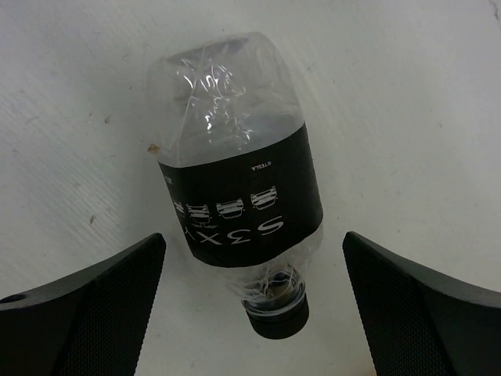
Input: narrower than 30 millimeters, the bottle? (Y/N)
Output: N
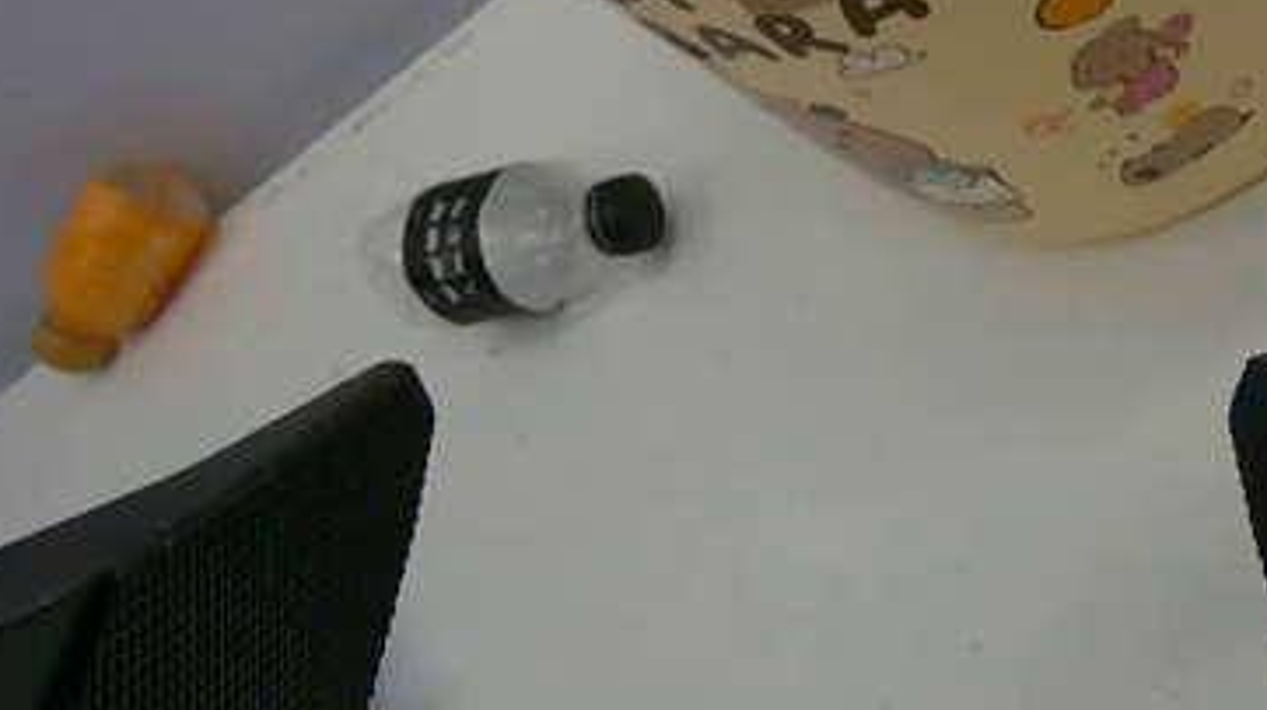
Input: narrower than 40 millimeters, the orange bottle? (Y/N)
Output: N
